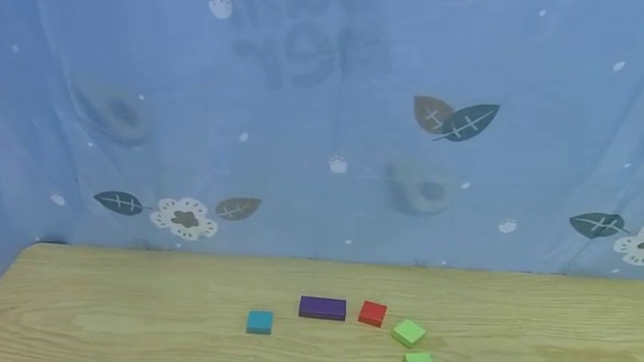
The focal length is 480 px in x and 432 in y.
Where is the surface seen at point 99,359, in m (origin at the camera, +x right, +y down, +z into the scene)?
(-0.262, 0.232, 0.518)

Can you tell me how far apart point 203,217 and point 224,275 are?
9.7 centimetres

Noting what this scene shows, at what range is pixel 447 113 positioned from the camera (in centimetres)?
53.4

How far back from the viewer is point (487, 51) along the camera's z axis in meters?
0.50

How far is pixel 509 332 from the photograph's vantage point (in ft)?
1.99

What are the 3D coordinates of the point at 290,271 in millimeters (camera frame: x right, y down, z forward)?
(-46, 144, 673)

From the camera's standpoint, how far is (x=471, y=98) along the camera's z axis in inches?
20.74

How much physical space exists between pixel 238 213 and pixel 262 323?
168mm

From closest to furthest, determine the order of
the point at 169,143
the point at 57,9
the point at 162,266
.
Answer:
the point at 57,9 < the point at 169,143 < the point at 162,266

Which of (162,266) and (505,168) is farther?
(162,266)

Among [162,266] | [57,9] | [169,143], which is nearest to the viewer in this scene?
[57,9]

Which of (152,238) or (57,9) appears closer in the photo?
(57,9)

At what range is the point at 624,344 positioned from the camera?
23.74 inches

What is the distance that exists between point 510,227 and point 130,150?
19.47 inches

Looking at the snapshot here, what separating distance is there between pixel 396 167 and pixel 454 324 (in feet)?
0.77

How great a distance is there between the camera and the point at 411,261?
70.1cm

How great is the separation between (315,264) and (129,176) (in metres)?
0.29

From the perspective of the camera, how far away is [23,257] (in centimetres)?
66.9

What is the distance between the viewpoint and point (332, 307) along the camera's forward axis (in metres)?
0.61

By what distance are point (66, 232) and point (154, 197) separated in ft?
0.64

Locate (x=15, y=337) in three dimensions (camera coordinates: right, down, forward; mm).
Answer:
(-382, 214, 537)

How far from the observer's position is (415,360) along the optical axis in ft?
1.79

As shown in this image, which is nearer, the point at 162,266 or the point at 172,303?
the point at 172,303
